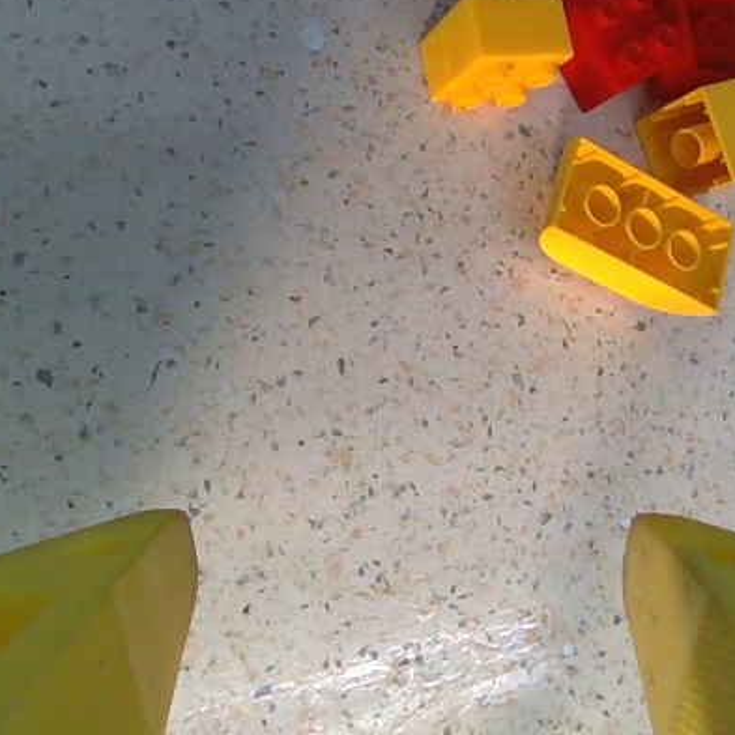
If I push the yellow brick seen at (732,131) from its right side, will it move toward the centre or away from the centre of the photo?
toward the centre

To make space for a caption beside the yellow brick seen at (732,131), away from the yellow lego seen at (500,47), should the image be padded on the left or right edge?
right

